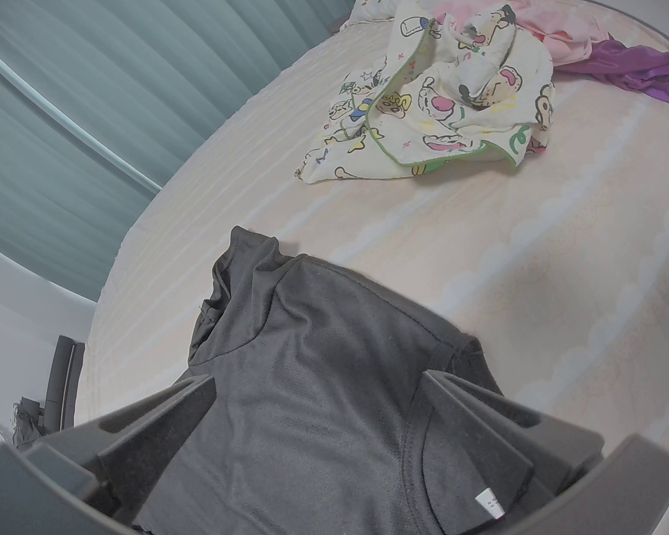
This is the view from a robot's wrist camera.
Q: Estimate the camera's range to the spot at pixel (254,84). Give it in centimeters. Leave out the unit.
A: 100.1
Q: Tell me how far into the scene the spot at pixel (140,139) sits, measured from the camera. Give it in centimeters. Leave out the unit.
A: 93.0
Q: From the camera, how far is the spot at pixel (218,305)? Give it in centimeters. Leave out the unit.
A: 22.7
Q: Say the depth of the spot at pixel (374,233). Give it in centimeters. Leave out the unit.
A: 18.6
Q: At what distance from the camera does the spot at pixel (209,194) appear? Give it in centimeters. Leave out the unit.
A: 43.8
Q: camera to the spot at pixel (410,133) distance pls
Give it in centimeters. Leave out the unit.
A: 16.3
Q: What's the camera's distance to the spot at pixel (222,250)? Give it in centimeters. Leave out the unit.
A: 29.5
